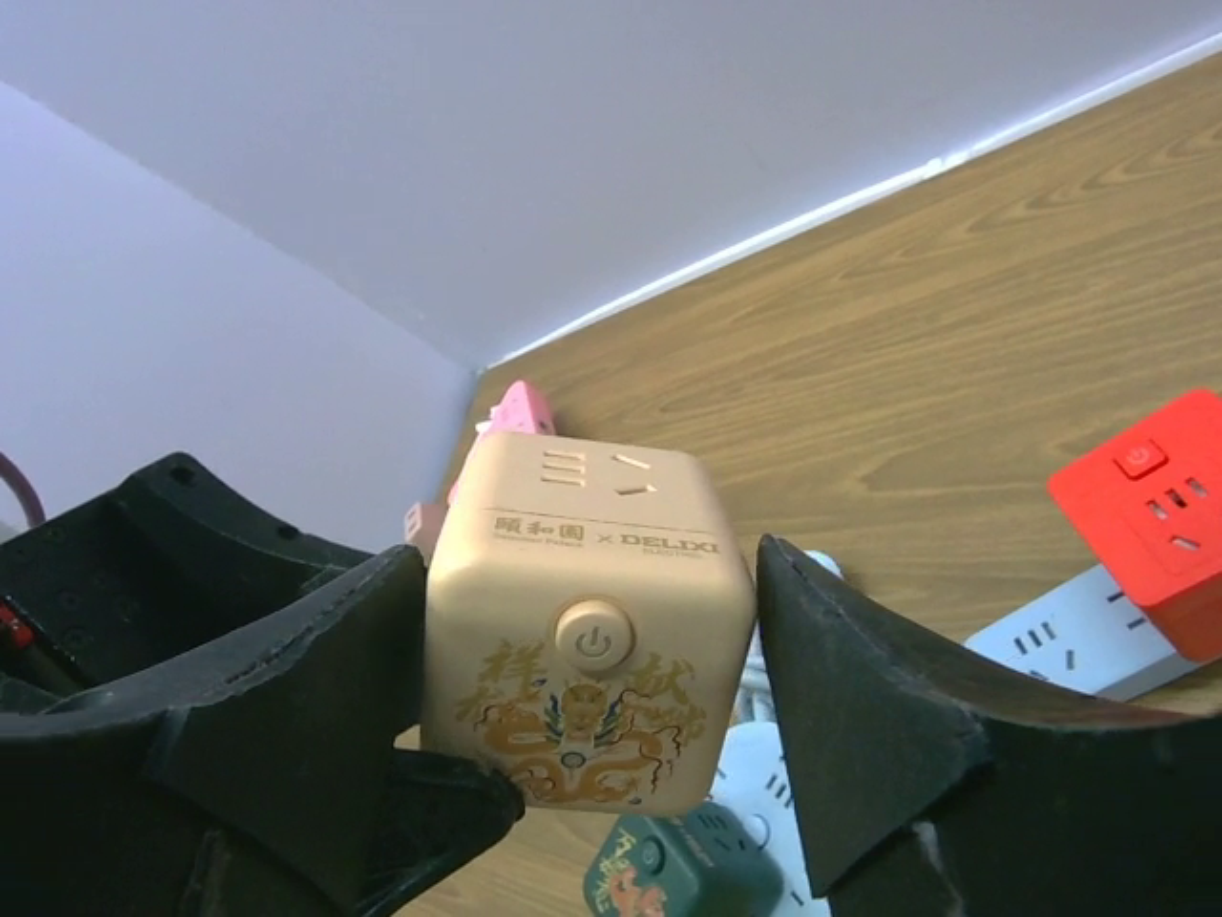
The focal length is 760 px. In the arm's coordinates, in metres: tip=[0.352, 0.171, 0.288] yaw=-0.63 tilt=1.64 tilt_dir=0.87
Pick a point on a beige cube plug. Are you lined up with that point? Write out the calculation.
Beige cube plug: pixel (592, 619)
Spot straight below the gripper: (588, 561)
Offset right in the image ≈ 0.013 m
Offset up in the image ≈ -0.024 m
Image right, in the arm's axes = (cos(yaw), sin(yaw)) = (cos(-0.63), sin(-0.63)) = (0.808, -0.589)
Image up, in the arm's axes = (-sin(yaw), cos(yaw)) = (0.589, 0.808)
Move = offset right * image right + offset up * image up = 0.013 * (0.808, -0.589) + (-0.024) * (0.589, 0.808) = (-0.004, -0.027) m
Goal = tip + move = (0.352, 0.171) + (-0.004, -0.027) = (0.348, 0.144) m
Distance to move = sqrt((-0.004)^2 + (-0.027)^2) = 0.027 m
Lined up (within 0.02 m)? 0.027 >= 0.02, so no
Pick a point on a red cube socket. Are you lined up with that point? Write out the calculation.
Red cube socket: pixel (1142, 495)
Spot straight below the gripper: (588, 561)
Offset right in the image ≈ 0.085 m
Offset up in the image ≈ 0.075 m
Image right, in the arm's axes = (cos(yaw), sin(yaw)) = (cos(-0.63), sin(-0.63)) = (0.808, -0.589)
Image up, in the arm's axes = (-sin(yaw), cos(yaw)) = (0.589, 0.808)
Move = offset right * image right + offset up * image up = 0.085 * (0.808, -0.589) + 0.075 * (0.589, 0.808) = (0.113, 0.011) m
Goal = tip + move = (0.352, 0.171) + (0.113, 0.011) = (0.465, 0.182) m
Distance to move = sqrt(0.113^2 + 0.011^2) = 0.114 m
Lined up (within 0.02 m)? 0.114 >= 0.02, so no
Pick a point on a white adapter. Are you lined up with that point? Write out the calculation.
White adapter: pixel (1079, 639)
Spot straight below the gripper: (588, 561)
Offset right in the image ≈ 0.038 m
Offset up in the image ≈ 0.070 m, ignoring height (the point only appears below the landing spot because of the viewpoint)
Image right, in the arm's axes = (cos(yaw), sin(yaw)) = (cos(-0.63), sin(-0.63)) = (0.808, -0.589)
Image up, in the arm's axes = (-sin(yaw), cos(yaw)) = (0.589, 0.808)
Move = offset right * image right + offset up * image up = 0.038 * (0.808, -0.589) + 0.070 * (0.589, 0.808) = (0.072, 0.034) m
Goal = tip + move = (0.352, 0.171) + (0.072, 0.034) = (0.424, 0.205) m
Distance to move = sqrt(0.072^2 + 0.034^2) = 0.080 m
Lined up (within 0.02 m)? 0.080 >= 0.02, so no
